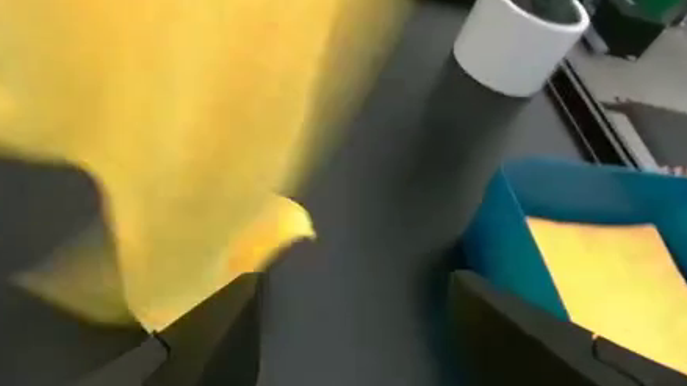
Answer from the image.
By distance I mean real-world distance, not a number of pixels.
distance from the spot at column 326, row 294 to the spot at column 542, row 155 is roughly 9.7 inches
The spot at column 166, row 372 and the spot at column 445, row 335 sit about 9.9 inches from each other.
Measured point to point, the spot at column 489, row 138 and the spot at column 645, row 125 are 88.6 inches apart.
The distance between the camera and the spot at column 445, row 335 comes out to 11.5 inches.
The spot at column 166, row 372 has a depth from the camera of 2.4 inches.
Seen from the camera, the spot at column 517, row 28 lies at a depth of 17.0 inches.
Of the spot at column 326, row 294 and the spot at column 645, row 125, the one with the larger depth is the spot at column 645, row 125.
